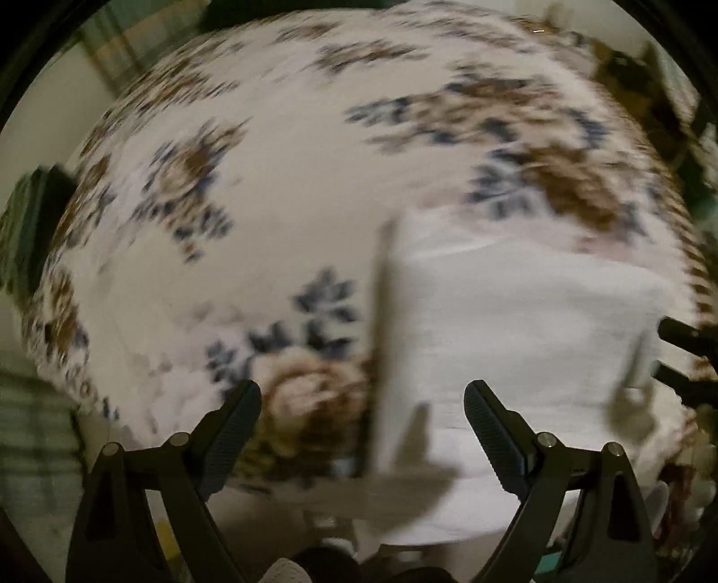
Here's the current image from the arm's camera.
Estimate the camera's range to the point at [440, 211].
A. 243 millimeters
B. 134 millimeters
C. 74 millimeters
A
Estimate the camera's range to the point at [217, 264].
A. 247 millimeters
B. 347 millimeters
A
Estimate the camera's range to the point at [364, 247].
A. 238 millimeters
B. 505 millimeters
A
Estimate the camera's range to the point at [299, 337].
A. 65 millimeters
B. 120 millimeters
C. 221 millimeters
C
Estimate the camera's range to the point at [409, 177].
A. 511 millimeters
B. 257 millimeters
B
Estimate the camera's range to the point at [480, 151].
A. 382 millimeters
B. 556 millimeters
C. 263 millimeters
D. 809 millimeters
C
